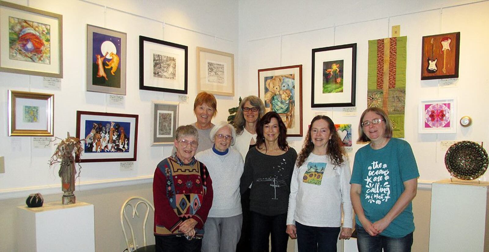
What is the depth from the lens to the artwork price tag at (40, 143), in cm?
291.0
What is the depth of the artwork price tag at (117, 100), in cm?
342.4
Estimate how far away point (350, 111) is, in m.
3.857
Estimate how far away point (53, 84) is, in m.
2.965
